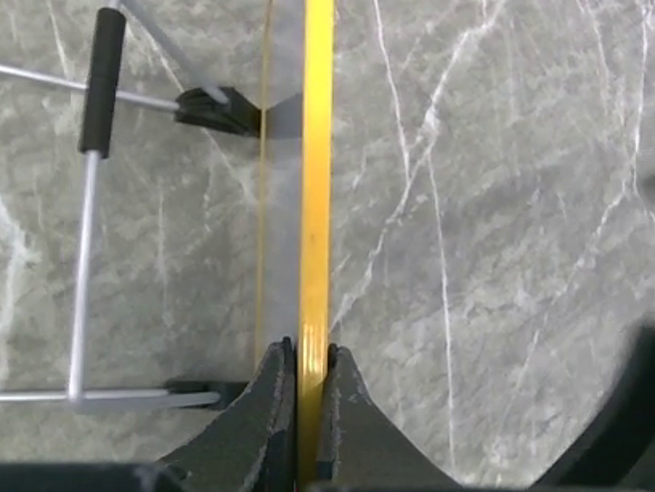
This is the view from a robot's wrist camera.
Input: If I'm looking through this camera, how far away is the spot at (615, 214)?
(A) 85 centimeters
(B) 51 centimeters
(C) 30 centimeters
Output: B
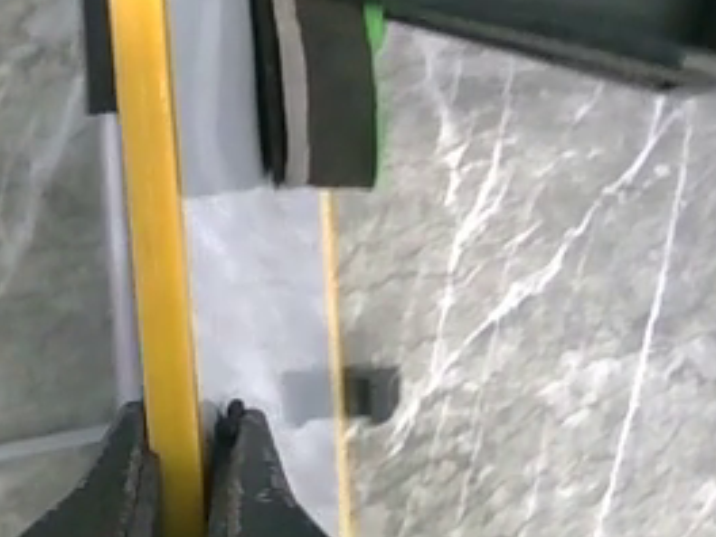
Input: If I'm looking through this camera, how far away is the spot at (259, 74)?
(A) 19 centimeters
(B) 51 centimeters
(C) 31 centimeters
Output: A
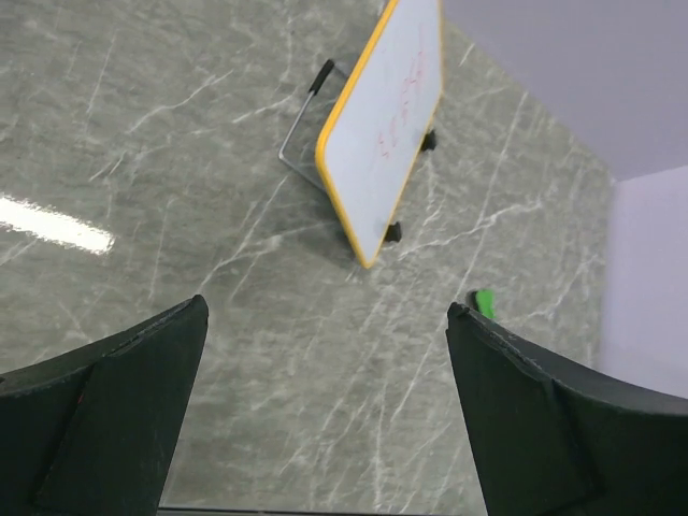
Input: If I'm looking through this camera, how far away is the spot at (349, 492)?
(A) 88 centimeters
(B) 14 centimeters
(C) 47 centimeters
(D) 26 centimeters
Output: C
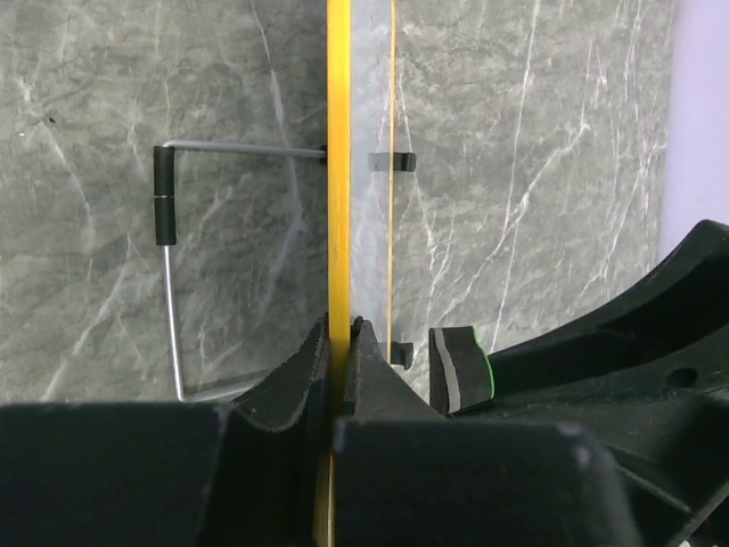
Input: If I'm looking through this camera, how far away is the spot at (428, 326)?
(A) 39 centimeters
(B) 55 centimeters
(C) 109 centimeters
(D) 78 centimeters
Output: A
